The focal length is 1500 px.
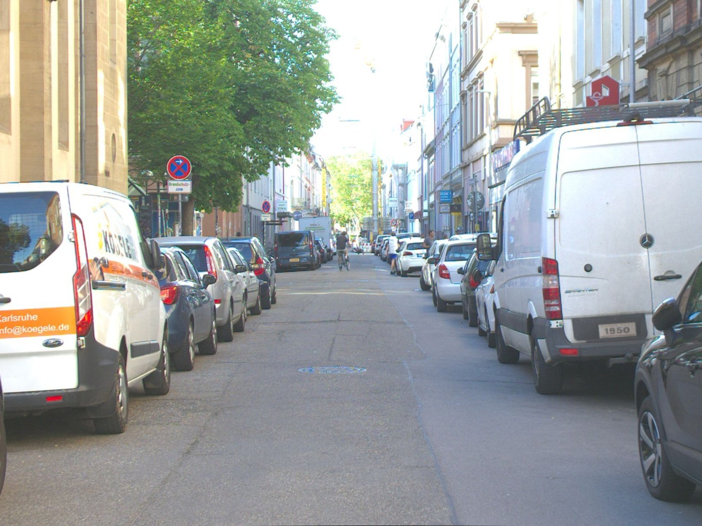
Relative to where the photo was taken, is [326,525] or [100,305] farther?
[100,305]

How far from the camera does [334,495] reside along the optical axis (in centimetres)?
893

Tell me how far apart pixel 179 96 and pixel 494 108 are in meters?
22.8

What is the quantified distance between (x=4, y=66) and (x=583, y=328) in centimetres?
1722

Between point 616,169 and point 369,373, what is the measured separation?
4062mm

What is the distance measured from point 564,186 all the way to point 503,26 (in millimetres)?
48642

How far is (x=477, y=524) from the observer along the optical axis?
8.04 metres

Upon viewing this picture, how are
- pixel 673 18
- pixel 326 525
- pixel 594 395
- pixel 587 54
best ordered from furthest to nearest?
pixel 587 54 > pixel 673 18 > pixel 594 395 > pixel 326 525

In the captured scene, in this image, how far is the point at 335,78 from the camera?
54.8 m

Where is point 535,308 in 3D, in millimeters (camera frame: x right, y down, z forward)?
(1926, 469, 15618)

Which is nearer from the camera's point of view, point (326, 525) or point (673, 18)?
point (326, 525)

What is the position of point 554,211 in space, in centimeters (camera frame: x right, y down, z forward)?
(191, -49, 1407)

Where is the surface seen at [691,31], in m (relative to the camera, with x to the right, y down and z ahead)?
(5.88, -3.97, 25.85)

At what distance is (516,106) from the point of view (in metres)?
58.4

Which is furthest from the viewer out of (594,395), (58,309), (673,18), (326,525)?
(673,18)

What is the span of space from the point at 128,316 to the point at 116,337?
348 millimetres

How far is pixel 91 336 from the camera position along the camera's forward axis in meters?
10.9

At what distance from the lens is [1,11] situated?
2795cm

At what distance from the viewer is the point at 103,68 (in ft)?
121

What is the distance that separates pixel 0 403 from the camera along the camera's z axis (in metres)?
8.63

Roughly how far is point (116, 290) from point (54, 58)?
2021 cm

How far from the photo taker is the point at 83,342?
10.8 metres
